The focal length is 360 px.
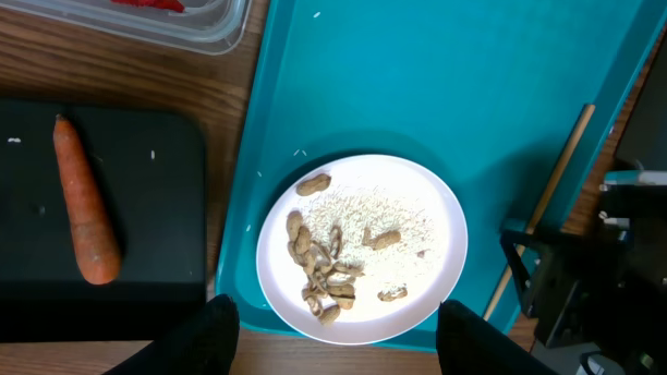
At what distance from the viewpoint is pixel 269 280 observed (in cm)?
31.3

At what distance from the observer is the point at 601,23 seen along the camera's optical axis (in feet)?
0.944

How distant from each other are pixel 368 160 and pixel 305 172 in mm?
54

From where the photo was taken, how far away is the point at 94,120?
0.261 m

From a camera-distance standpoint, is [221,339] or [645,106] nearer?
[221,339]

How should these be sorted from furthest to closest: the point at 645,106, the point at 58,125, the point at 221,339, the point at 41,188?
the point at 645,106, the point at 41,188, the point at 58,125, the point at 221,339

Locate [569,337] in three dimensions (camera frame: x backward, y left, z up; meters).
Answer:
(-0.247, -0.168, -0.107)

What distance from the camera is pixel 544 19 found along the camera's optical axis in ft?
0.921

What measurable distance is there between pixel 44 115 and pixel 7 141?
35mm

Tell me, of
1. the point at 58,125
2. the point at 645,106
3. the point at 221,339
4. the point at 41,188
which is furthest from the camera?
the point at 645,106

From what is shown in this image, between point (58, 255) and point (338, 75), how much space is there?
271mm

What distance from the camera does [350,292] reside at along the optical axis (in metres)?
0.328

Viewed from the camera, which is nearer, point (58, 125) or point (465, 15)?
point (58, 125)

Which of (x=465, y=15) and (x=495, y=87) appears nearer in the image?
(x=465, y=15)

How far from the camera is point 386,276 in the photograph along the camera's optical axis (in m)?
0.332

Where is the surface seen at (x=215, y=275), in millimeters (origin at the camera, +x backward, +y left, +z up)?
(-314, 104, -78)

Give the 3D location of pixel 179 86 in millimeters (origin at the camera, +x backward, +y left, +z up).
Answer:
(-265, 115, 75)

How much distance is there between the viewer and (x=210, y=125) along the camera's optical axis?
10.90 inches

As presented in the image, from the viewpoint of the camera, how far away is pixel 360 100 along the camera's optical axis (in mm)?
284

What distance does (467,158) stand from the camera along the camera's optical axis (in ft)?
1.022

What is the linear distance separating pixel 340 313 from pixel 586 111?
11.48 inches

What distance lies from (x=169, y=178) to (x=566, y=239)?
1.116ft

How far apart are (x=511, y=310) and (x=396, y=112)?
0.791 feet
